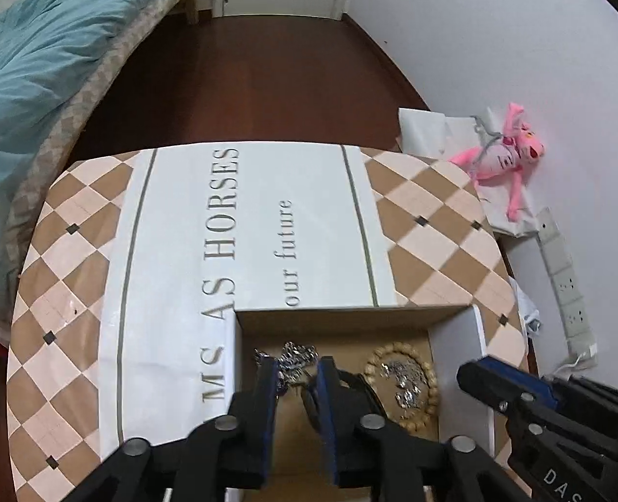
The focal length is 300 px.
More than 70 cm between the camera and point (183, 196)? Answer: nope
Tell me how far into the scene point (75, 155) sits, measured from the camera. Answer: Its depth is about 85 cm.
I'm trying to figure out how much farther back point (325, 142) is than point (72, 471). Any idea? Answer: Roughly 89 cm farther from the camera.
